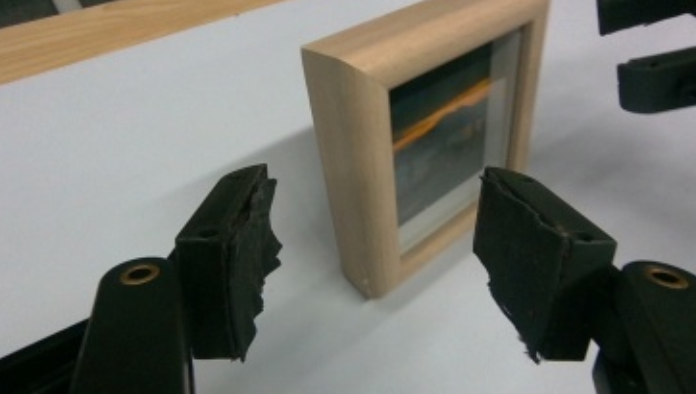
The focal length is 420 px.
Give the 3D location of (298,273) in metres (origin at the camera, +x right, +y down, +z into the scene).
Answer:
(-0.026, 0.040, 0.218)

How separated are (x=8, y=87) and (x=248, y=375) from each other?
0.808ft

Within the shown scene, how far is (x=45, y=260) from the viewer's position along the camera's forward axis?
8.03 inches

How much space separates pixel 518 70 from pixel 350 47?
0.100 m

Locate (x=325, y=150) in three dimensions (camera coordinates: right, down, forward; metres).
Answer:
(-0.009, -0.019, 0.169)

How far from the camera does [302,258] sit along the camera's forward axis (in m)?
0.223

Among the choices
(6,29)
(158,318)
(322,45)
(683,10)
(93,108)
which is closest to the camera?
(158,318)

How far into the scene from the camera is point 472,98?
20.2 centimetres

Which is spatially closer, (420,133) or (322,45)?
(322,45)

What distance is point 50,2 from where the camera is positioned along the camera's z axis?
1.284 metres

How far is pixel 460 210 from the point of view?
229 millimetres

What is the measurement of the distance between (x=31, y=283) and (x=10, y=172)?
0.075m

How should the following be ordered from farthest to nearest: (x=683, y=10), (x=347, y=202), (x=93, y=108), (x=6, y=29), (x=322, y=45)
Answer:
(x=6, y=29) > (x=93, y=108) > (x=683, y=10) > (x=347, y=202) > (x=322, y=45)

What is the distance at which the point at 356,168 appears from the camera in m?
0.160

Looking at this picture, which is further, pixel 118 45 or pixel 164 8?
pixel 164 8

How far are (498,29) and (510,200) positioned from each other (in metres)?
0.123

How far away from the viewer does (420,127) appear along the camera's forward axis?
7.32 inches

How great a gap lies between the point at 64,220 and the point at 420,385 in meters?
0.200

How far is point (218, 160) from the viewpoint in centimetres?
25.1

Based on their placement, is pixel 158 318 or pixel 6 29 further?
pixel 6 29

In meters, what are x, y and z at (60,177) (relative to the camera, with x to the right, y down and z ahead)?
(-0.163, -0.011, 0.231)

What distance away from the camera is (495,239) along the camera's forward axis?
82 millimetres

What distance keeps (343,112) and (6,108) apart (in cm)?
23.9
